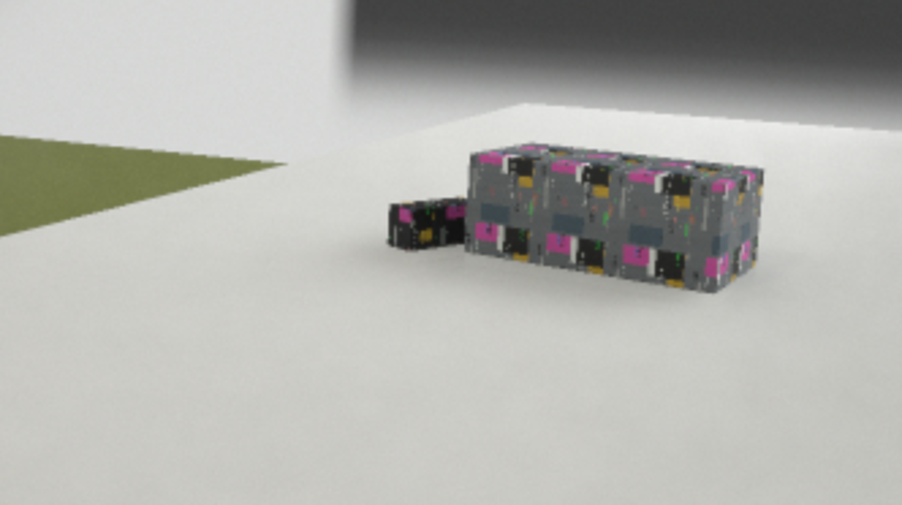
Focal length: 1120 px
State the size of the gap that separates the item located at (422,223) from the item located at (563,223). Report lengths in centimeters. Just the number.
0.8
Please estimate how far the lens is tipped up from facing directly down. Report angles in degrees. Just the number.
78
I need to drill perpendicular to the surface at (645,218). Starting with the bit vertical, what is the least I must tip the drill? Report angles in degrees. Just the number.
90
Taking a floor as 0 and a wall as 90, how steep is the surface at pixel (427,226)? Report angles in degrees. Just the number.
90
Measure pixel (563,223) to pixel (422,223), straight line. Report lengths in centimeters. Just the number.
10.5
